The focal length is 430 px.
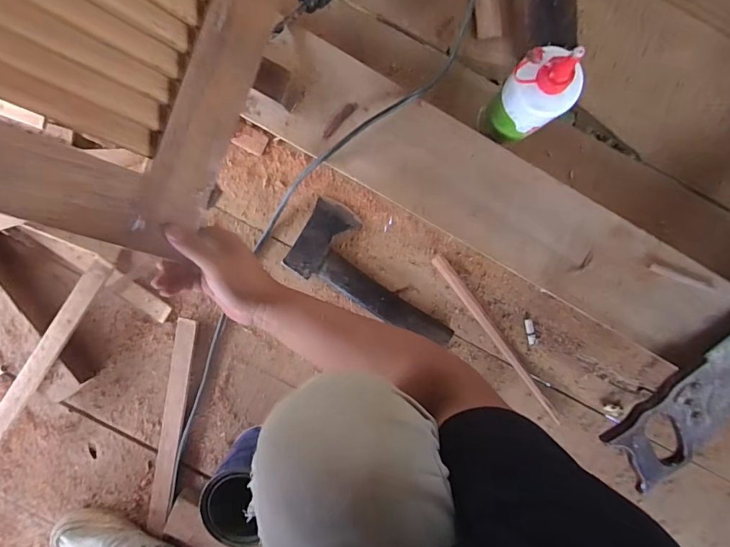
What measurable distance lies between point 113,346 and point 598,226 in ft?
2.29

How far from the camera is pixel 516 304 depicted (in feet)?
2.07

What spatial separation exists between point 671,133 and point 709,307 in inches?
9.64

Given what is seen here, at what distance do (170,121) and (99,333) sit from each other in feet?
1.32

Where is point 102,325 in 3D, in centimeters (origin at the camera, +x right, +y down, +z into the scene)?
(-39.5, 7.8, 64.6)

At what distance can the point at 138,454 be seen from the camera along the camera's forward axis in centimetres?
67.2

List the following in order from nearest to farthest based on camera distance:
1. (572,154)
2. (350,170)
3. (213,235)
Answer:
(213,235), (350,170), (572,154)

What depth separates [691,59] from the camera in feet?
1.91

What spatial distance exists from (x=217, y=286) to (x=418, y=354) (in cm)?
21.7

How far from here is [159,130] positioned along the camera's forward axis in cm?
40.7

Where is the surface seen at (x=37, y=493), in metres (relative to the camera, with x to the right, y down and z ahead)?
(-0.525, 0.353, 0.683)

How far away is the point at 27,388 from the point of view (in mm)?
621

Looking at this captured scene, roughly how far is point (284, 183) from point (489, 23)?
0.35 m

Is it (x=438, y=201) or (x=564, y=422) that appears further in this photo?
(x=564, y=422)

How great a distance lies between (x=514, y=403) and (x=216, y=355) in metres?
0.46

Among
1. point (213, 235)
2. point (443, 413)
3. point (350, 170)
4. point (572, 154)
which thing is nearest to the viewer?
point (443, 413)

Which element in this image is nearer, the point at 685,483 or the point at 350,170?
the point at 350,170

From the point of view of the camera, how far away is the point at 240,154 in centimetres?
61.5

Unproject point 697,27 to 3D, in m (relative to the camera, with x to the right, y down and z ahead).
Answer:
(0.439, -0.325, 0.577)

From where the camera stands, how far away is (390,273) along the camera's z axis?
0.63 metres

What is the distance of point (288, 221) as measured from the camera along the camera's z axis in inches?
24.66

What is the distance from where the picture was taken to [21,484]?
0.68 metres
